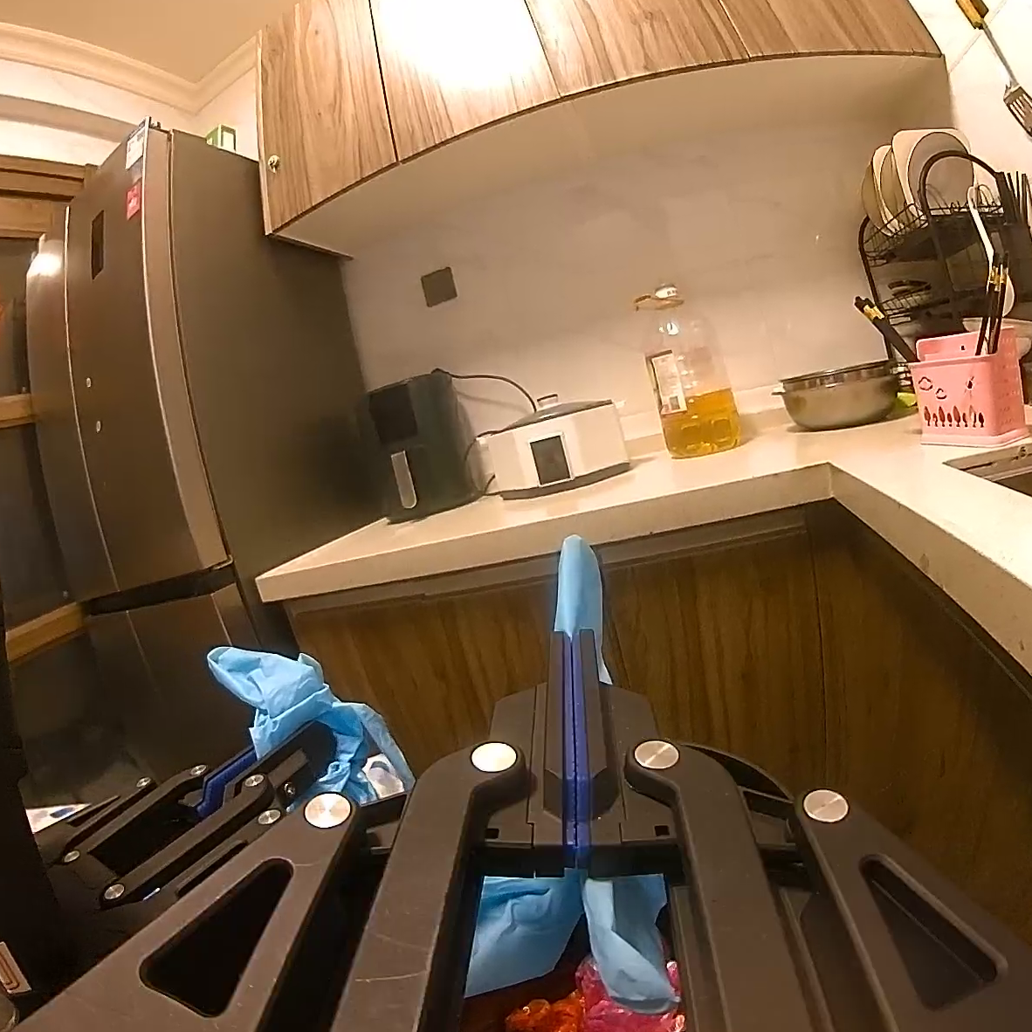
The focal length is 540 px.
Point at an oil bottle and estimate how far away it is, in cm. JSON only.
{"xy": [700, 418], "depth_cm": 99.3}
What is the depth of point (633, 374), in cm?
121.9
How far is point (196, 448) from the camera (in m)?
0.794
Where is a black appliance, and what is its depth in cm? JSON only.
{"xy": [414, 422], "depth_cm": 112.8}
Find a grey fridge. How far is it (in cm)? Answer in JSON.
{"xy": [196, 379], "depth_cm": 79.9}
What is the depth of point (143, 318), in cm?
69.2
